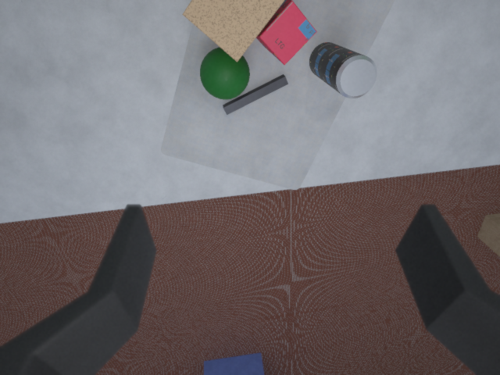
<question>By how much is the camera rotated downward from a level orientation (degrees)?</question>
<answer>58°</answer>
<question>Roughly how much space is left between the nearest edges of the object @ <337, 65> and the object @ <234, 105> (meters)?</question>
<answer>0.042 m</answer>
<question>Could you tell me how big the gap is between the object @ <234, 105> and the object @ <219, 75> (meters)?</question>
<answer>0.017 m</answer>
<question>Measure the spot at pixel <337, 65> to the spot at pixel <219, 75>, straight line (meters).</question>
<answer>0.156 m</answer>
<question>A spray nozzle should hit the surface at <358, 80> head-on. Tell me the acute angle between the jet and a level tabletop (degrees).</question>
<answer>90°</answer>
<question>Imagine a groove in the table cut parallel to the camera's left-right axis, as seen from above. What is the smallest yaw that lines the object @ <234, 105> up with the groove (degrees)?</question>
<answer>25°</answer>
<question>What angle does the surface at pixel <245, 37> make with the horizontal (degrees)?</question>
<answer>0°</answer>
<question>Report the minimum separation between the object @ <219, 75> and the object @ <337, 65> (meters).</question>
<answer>0.099 m</answer>
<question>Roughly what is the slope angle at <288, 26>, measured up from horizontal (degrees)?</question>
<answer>0°</answer>
